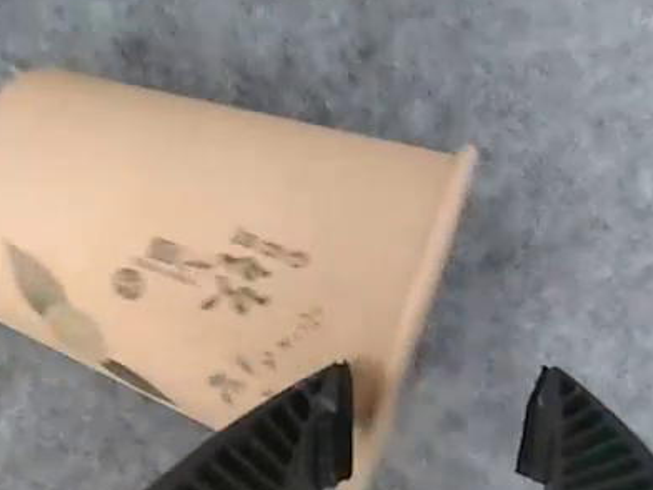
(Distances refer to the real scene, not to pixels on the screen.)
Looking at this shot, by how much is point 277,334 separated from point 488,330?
0.221ft

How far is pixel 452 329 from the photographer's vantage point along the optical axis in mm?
186

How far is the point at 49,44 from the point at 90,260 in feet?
0.23

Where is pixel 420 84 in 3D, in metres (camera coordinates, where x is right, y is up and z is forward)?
(0.024, 0.041, 0.194)

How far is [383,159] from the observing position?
14.5 cm

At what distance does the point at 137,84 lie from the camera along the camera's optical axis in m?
0.19

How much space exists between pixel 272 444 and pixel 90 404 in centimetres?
8.9

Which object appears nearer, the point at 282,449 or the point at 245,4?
the point at 282,449

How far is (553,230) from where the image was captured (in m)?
0.19

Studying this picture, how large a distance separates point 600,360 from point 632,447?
86 mm

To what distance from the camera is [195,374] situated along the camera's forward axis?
150mm

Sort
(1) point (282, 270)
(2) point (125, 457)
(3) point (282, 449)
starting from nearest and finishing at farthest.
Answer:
1. (3) point (282, 449)
2. (1) point (282, 270)
3. (2) point (125, 457)

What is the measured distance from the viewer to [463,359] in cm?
18.5

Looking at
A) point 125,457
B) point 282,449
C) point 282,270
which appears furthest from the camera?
point 125,457

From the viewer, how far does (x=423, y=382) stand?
0.18 metres

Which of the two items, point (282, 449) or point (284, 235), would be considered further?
point (284, 235)

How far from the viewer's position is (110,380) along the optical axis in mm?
184

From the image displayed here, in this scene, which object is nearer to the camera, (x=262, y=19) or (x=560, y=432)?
(x=560, y=432)

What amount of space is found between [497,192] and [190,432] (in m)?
0.10

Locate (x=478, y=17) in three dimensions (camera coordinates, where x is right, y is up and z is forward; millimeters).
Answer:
(40, 60, 196)

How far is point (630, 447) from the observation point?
0.336ft

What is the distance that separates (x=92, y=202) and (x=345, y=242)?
0.05 metres

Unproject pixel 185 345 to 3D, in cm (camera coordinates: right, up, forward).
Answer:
(-2.7, -2.0, 14.9)
